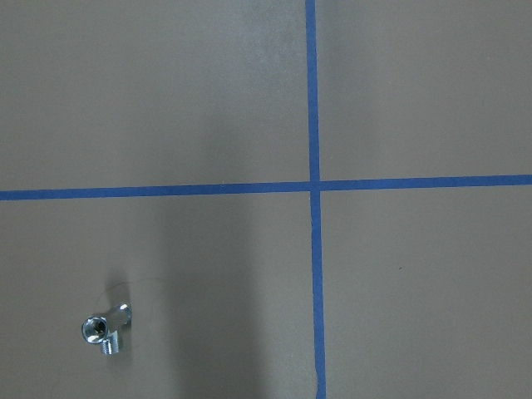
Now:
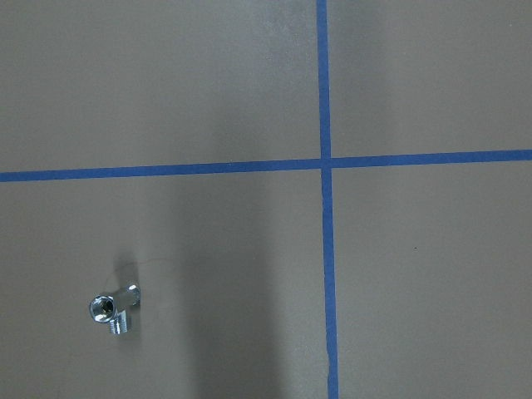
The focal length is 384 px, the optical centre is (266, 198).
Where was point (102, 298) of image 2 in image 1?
[94, 319]
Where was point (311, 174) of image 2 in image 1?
[300, 196]
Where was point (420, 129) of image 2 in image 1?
[404, 154]
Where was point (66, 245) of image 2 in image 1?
[58, 265]
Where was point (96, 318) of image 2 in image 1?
[88, 340]
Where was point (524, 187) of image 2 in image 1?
[502, 211]
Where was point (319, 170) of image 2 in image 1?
[308, 193]
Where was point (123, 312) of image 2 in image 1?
[115, 332]
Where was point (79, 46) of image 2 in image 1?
[73, 68]
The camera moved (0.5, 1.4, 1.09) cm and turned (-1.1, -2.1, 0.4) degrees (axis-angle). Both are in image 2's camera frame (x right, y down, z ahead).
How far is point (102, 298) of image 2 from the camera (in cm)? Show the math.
Same point in image 1: (94, 319)
Lens distortion: small
With the camera's turn undone = (94, 319) rotated by (1.1, 2.1, -0.4) degrees = (112, 310)
Shift in y = 310 - 298 = 12 px
Pixels from centre = 310 - 198 = 112 px
Depth = (focal length · move down - pixels from centre · move ahead) / shift = (384 · 1.4 - 112 · 1.09) / 12 = (537.6 - 122.08) / 12 = 415.52 / 12 = 34.6 cm
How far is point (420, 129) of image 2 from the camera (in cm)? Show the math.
Same point in image 1: (404, 154)
Lens distortion: small
With the camera's turn undone = (404, 154) rotated by (1.1, 2.1, -0.4) degrees = (420, 145)
Shift in y = 145 - 129 = 16 px
Pixels from centre = 145 - 198 = -53 px
Depth = (focal length · move down - pixels from centre · move ahead) / shift = (384 · 1.4 - (-53) · 1.09) / 16 = (537.6 - (-57.77)) / 16 = 595.37 / 16 = 37.2 cm
